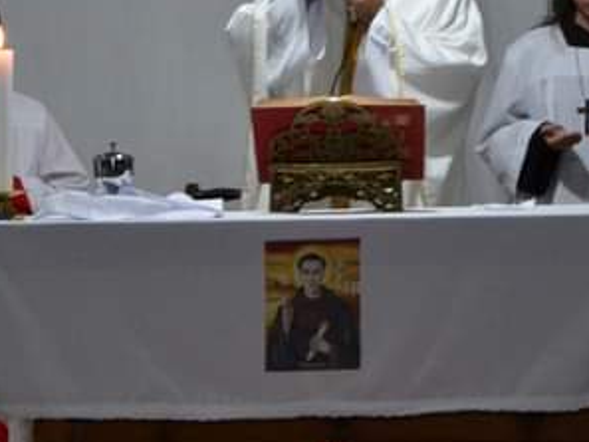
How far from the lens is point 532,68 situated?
25.5ft

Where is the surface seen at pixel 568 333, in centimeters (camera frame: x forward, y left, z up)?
(535, -64, -26)

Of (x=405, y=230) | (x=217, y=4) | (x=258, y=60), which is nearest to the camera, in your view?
(x=405, y=230)

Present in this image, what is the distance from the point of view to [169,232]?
541 centimetres

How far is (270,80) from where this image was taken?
6524mm

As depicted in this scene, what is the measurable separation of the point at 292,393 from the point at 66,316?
1.91 feet

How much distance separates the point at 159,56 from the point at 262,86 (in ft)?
7.46

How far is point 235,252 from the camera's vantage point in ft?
17.7

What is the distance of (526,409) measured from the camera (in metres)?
5.36

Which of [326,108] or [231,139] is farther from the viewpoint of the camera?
[231,139]

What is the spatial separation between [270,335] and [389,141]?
1.84ft

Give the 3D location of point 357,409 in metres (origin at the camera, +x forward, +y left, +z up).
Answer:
(5.37, -0.15, -0.44)

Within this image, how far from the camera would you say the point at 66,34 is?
887cm

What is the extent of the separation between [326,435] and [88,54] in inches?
143

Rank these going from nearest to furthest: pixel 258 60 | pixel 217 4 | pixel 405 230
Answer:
pixel 405 230, pixel 258 60, pixel 217 4

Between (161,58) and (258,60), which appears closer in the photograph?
(258,60)

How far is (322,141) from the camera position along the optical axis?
18.1 ft

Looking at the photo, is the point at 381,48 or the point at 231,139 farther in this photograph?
the point at 231,139

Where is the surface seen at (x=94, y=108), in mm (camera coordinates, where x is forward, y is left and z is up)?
(8846, 778, 439)

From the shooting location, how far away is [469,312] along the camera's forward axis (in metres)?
5.35

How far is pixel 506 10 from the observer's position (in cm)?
847

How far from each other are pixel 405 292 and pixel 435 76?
1.73m

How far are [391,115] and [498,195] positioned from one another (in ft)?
8.87
